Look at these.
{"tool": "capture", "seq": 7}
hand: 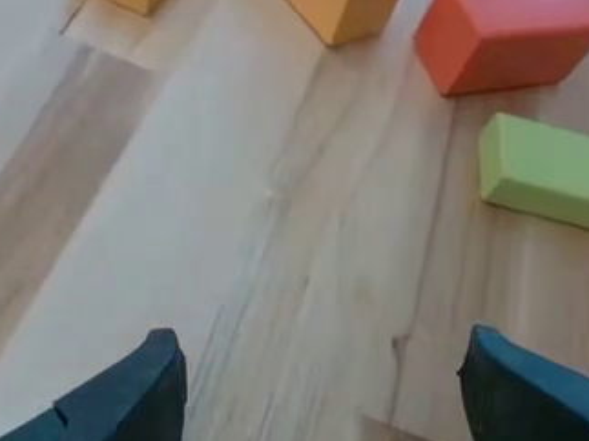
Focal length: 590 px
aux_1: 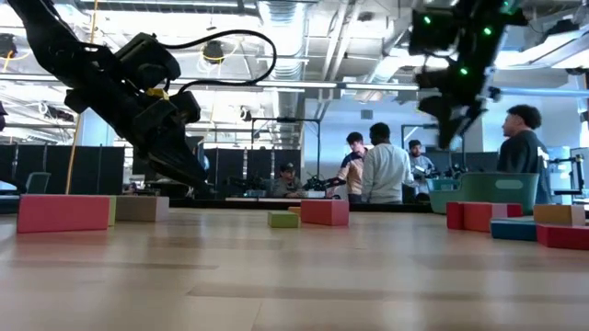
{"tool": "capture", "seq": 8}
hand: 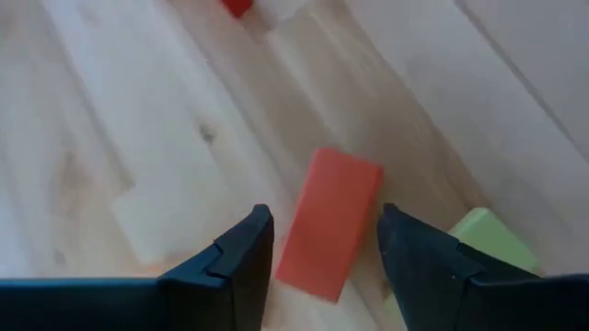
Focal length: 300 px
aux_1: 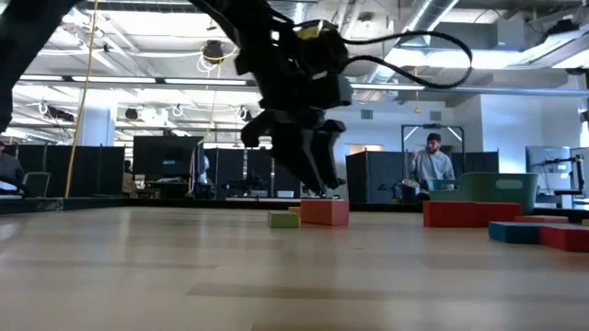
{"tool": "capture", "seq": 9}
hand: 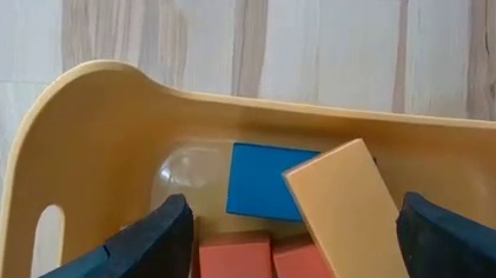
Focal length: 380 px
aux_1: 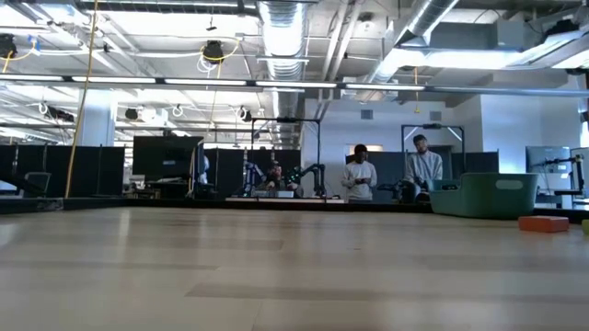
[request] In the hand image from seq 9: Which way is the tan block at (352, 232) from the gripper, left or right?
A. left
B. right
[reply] B
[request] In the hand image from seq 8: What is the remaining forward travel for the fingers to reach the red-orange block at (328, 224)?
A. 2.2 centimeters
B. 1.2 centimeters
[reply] B
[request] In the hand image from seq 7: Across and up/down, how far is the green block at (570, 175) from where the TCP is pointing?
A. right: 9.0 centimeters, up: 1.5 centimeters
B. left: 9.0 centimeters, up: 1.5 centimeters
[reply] A
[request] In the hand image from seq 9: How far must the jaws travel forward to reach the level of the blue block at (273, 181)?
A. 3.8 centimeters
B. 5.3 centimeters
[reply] B
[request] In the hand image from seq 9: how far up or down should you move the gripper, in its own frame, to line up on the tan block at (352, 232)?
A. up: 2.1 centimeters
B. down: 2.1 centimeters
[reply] B
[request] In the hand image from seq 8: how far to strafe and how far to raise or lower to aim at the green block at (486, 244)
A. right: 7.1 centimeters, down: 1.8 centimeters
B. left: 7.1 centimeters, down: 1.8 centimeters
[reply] A
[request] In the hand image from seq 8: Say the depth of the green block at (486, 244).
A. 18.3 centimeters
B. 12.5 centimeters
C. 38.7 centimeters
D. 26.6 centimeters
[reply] B
